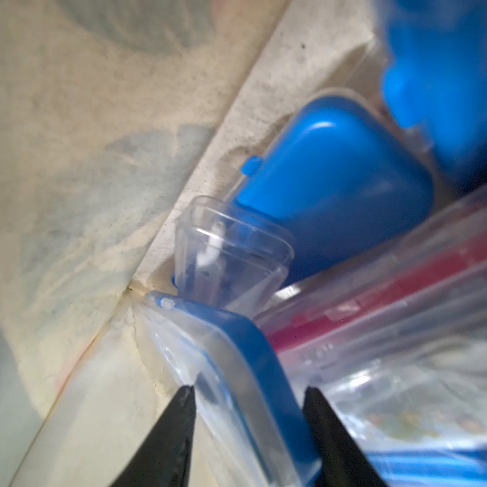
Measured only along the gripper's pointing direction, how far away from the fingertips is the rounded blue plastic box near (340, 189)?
Around 2 cm to go.

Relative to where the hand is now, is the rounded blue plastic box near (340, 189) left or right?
Right for the rounded blue plastic box near (340, 189).

